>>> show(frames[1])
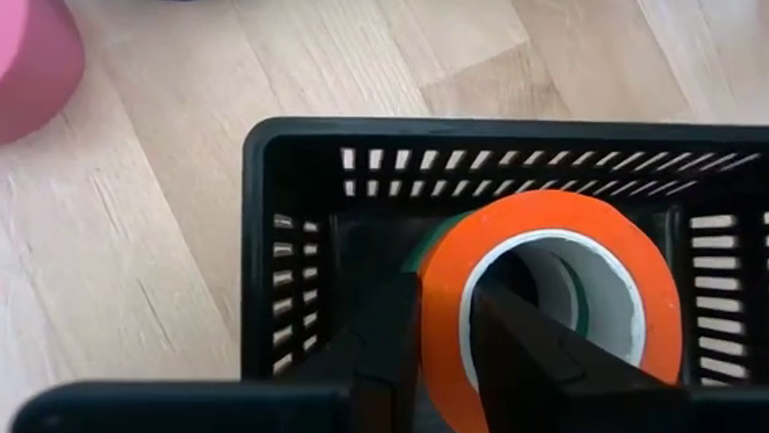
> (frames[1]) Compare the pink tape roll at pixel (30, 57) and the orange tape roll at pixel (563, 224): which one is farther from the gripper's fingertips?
the pink tape roll
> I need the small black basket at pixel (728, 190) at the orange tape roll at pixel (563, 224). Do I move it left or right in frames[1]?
left
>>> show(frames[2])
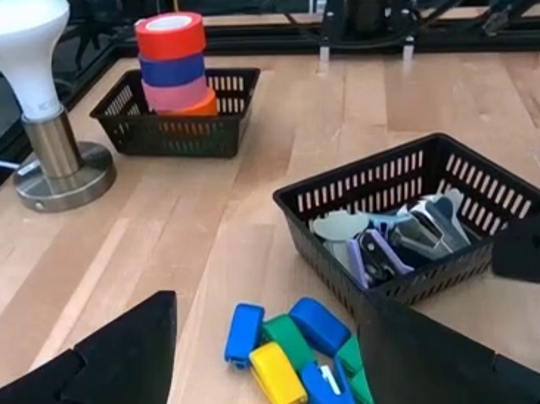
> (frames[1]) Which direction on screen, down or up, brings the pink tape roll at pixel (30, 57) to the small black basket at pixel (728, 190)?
down
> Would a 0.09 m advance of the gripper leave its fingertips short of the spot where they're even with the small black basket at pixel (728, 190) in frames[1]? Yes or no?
no
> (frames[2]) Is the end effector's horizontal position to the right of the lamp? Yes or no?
yes
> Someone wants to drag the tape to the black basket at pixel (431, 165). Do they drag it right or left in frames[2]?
right
